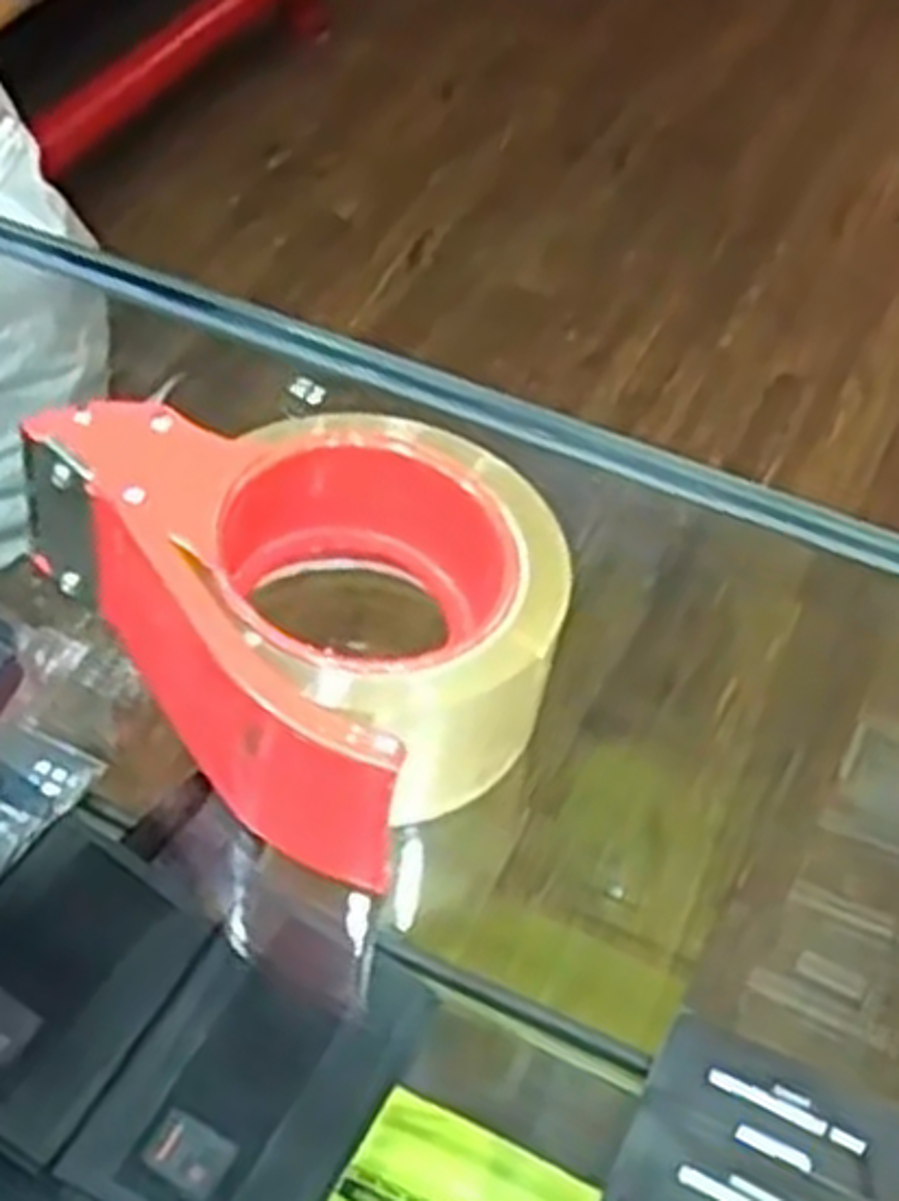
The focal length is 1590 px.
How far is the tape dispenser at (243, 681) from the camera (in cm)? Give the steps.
Edge pixels: (32, 561), (570, 561)
Actual size: about 14.1 cm
Size in the image = 570 - 32 = 538 px
Depth = focal length * actual size / size in the image = 1590 * 14.1 / 538 = 41.7 cm
